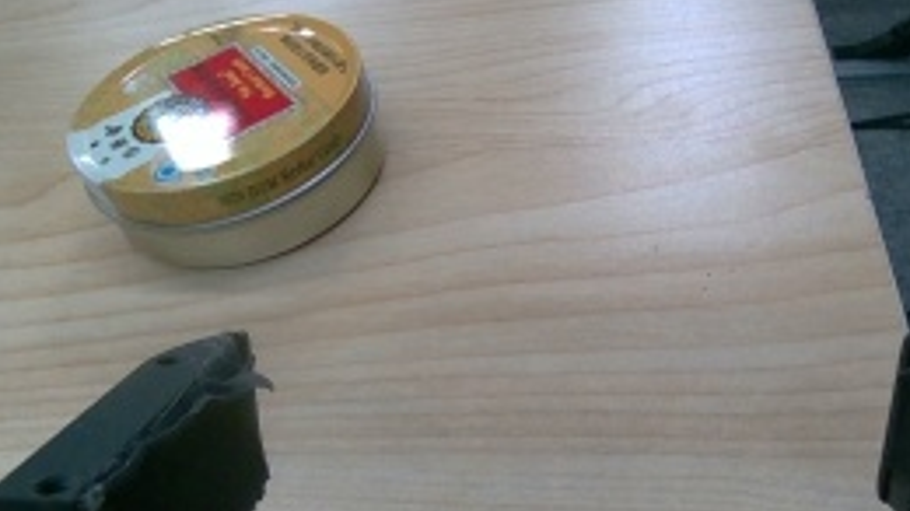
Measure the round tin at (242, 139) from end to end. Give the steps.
Actual size ~ 6.4 cm
Edge pixels: (92, 196), (370, 91)
Apparent size = sqrt((370 - 92)**2 + (196 - 91)**2) = 297 px
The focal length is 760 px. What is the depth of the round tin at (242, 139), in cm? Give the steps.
Distance from the camera = focal length * actual size / apparent size = 760 * 6.4 / 297 = 16.4 cm
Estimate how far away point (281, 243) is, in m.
0.170
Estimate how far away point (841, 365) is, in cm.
13.6
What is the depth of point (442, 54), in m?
0.219
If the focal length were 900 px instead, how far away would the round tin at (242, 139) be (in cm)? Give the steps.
Distance from the camera = focal length * actual size / apparent size = 900 * 6.4 / 297 = 19.4 cm
